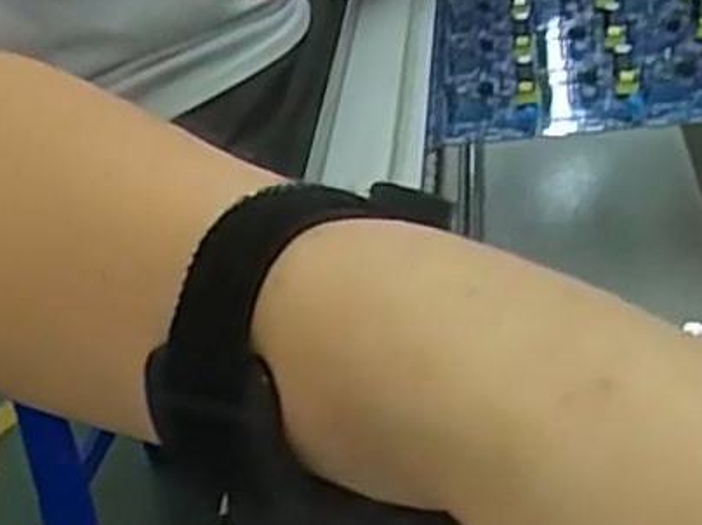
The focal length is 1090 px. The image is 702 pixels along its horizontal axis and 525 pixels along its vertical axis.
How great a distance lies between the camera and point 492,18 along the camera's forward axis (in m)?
0.583

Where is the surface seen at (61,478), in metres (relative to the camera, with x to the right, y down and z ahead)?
(-0.282, 0.211, 1.059)

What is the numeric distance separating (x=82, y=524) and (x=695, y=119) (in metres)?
0.788

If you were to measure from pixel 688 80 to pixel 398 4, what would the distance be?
0.181m

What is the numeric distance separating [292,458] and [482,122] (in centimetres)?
32.1

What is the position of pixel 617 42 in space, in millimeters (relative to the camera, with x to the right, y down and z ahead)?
(128, -106, 532)

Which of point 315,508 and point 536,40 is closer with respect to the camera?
point 315,508

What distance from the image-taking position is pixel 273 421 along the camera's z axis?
188 mm

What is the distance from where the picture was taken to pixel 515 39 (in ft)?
1.773

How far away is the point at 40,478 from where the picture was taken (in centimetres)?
105.9

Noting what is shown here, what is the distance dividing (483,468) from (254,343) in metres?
0.056

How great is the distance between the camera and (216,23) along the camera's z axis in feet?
2.830

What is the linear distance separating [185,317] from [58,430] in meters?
0.901

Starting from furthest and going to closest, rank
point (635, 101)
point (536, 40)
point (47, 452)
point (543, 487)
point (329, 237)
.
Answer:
point (47, 452) → point (536, 40) → point (635, 101) → point (329, 237) → point (543, 487)

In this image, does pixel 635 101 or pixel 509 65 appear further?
pixel 509 65

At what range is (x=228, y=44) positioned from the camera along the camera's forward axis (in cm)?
93.0

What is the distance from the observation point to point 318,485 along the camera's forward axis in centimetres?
20.1

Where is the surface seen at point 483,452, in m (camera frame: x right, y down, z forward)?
(0.017, 0.025, 0.143)

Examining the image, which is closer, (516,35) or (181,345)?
(181,345)

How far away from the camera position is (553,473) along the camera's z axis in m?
0.137

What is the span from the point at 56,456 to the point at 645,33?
2.421 ft

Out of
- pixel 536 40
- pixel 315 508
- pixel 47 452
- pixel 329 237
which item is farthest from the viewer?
pixel 47 452

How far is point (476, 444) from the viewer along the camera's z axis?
144mm
